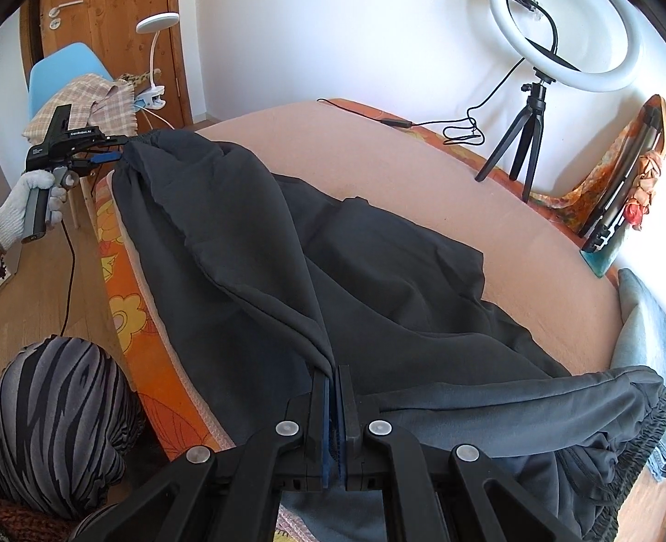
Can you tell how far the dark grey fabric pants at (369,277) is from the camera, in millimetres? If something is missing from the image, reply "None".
244 mm

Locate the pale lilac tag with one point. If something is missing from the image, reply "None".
None

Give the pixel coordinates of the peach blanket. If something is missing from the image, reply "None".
(416,180)

